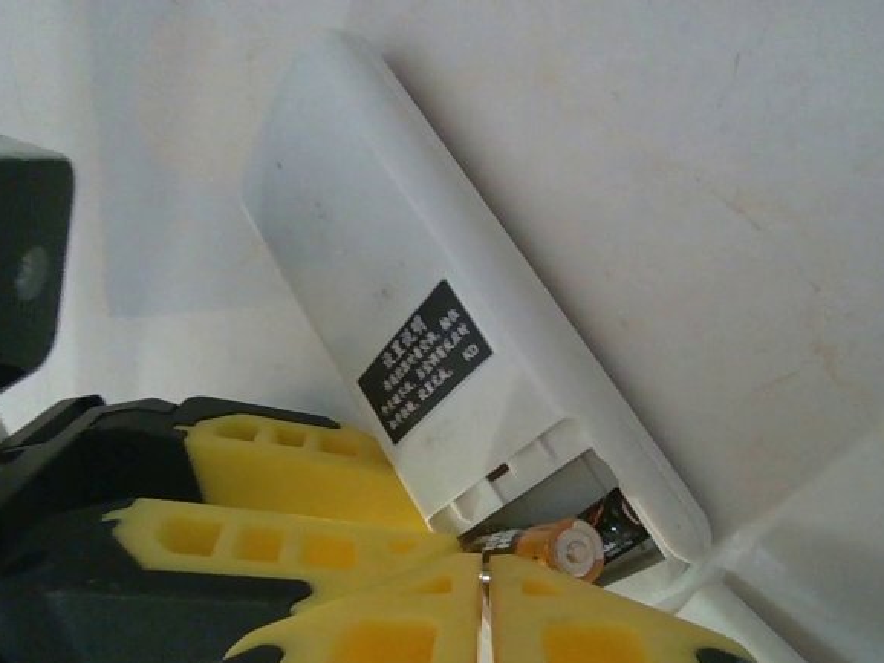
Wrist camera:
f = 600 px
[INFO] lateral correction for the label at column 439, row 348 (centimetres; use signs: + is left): 1
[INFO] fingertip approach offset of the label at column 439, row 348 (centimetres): 4
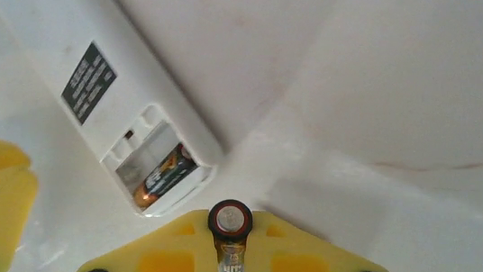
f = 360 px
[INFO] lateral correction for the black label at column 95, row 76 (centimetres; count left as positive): 5
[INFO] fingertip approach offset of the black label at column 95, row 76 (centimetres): 6
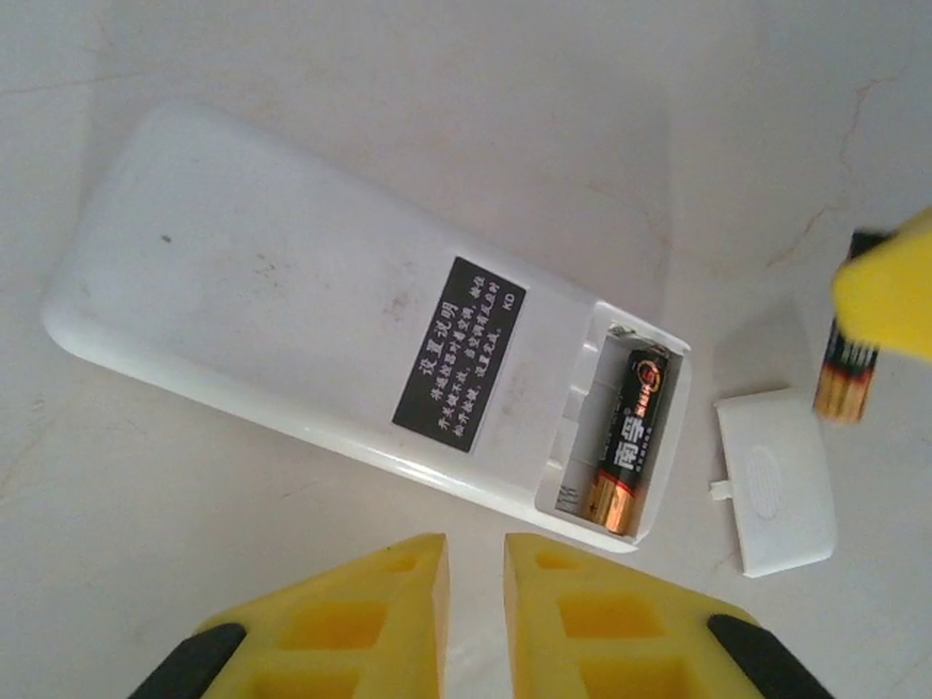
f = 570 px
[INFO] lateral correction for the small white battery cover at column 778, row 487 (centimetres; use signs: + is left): -8
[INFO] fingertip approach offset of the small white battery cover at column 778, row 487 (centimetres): 6
